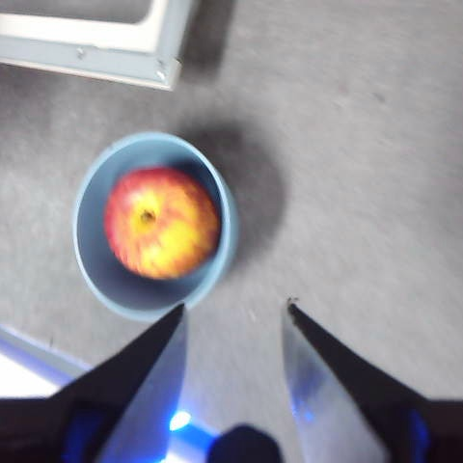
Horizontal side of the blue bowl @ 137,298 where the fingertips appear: right
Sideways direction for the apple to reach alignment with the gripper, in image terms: right.
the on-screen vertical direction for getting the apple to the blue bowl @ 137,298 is down
